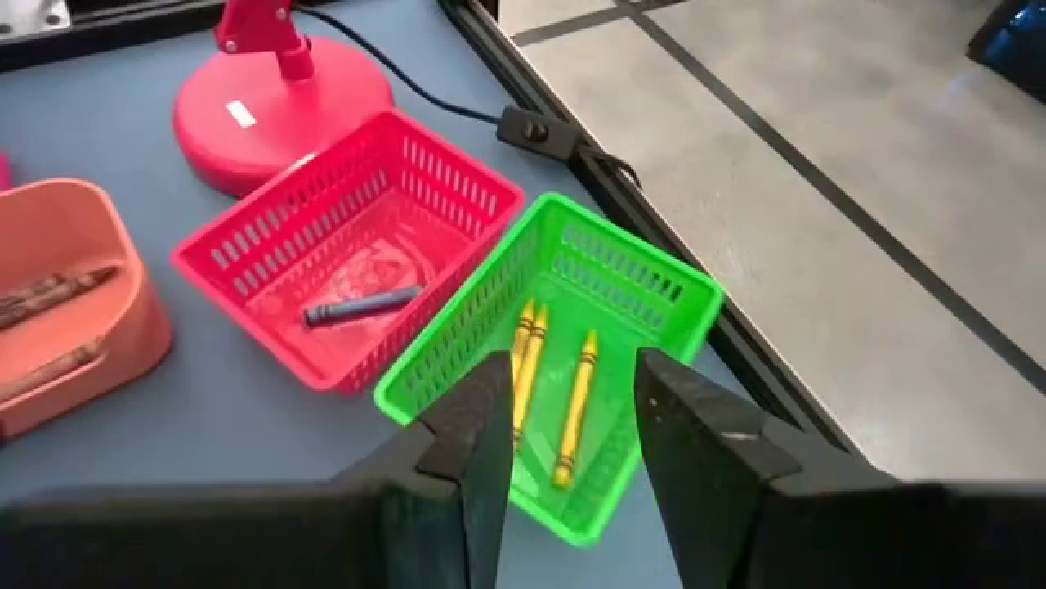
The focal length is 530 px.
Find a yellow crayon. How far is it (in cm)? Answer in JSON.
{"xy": [590, 350], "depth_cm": 30.2}
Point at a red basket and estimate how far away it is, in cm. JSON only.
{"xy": [383, 215], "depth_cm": 34.8}
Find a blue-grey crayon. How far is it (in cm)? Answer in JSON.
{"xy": [350, 310], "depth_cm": 30.4}
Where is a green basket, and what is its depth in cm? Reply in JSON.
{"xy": [615, 287], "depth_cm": 31.5}
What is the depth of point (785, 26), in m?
1.977
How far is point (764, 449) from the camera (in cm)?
6.5
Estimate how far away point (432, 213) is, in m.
0.350
